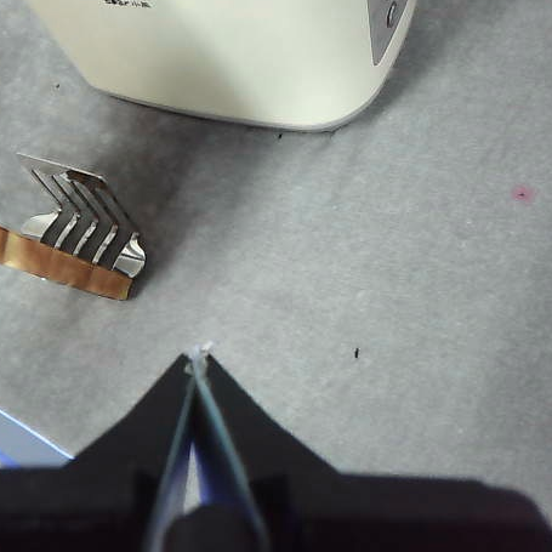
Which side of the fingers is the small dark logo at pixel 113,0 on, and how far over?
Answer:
left by 5.1 centimeters
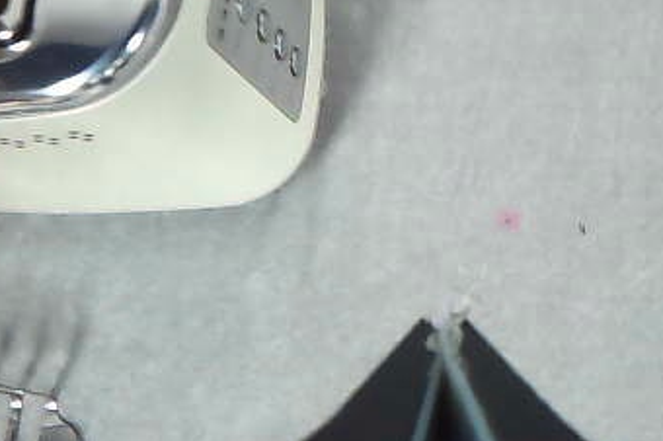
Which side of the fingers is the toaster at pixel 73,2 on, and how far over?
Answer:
left by 12.7 centimeters
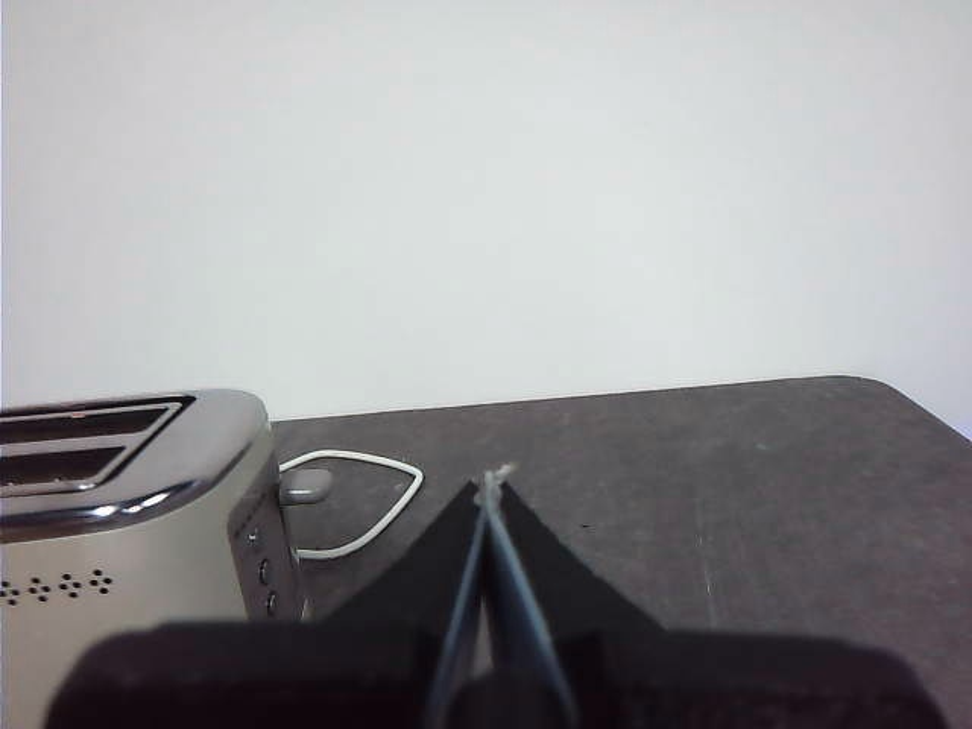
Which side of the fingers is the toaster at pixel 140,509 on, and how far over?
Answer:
left by 15.8 centimeters
